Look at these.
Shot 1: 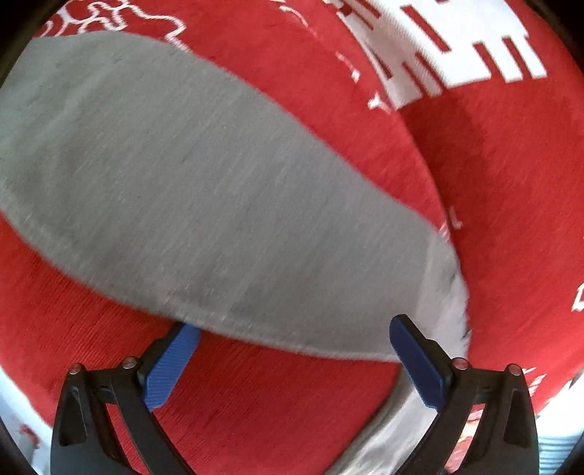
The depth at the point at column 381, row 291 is 0.171 m.
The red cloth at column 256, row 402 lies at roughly 0.114 m from the camera.
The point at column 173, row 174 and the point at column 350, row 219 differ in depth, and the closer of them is the point at column 173, row 174.
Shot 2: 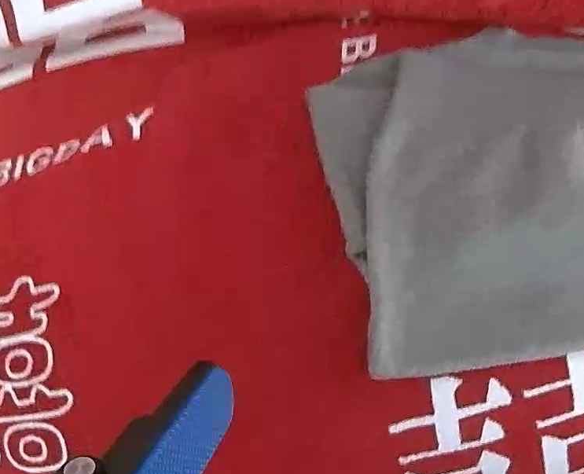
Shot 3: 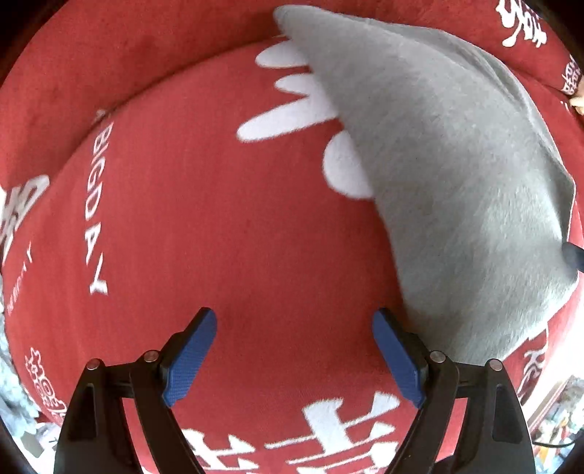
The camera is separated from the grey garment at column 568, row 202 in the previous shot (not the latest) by 0.335 m.
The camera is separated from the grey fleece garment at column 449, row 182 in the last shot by 0.075 m.
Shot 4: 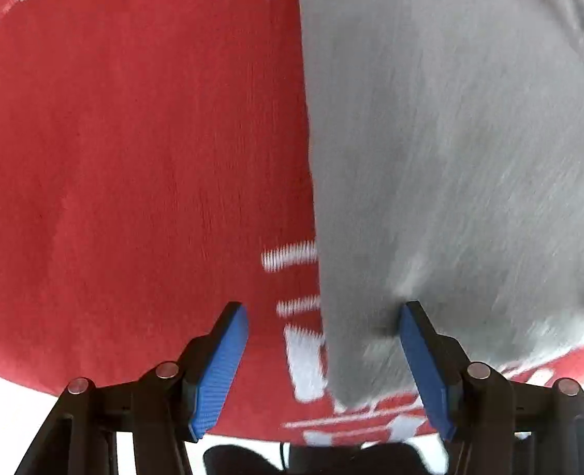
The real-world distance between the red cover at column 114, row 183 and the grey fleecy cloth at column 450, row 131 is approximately 0.177 m.
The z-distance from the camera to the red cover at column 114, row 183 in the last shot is 0.162 m.
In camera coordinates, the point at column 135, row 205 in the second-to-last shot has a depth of 0.141 m.
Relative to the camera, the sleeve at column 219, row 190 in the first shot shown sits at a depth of 0.106 m.
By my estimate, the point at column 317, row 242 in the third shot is 0.120 m from the camera.
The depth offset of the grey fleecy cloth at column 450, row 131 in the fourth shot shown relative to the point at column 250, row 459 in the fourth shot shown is -0.062 m.
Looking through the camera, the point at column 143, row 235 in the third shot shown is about 0.136 m away.
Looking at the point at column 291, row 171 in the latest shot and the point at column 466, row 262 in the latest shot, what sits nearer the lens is the point at column 466, row 262 in the latest shot.
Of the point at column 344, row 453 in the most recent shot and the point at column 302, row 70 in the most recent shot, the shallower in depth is the point at column 302, row 70 in the most recent shot.
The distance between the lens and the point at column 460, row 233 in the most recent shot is 0.129 m.
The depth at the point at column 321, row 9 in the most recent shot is 0.127 m.
